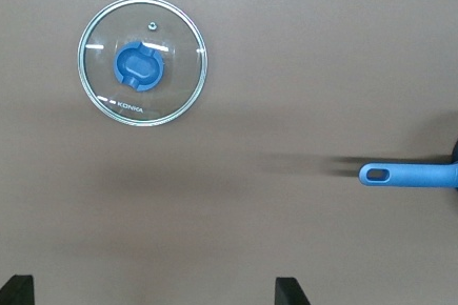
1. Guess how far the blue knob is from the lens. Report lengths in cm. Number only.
52
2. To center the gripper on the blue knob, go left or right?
left
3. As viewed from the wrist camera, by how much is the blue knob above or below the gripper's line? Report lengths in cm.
up by 12
